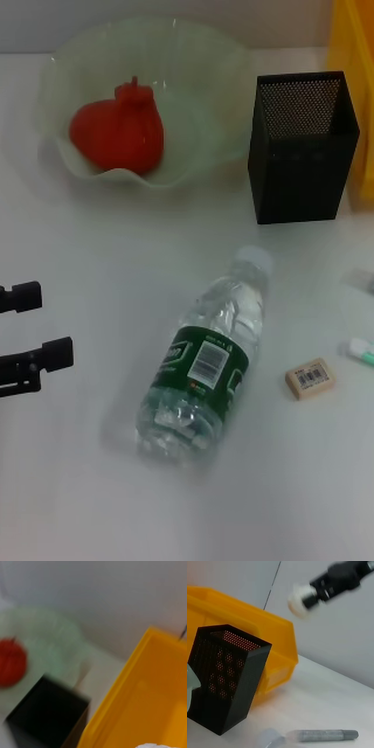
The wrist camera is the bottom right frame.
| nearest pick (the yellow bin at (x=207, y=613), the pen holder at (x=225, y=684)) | The pen holder |
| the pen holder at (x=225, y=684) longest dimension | 13cm |
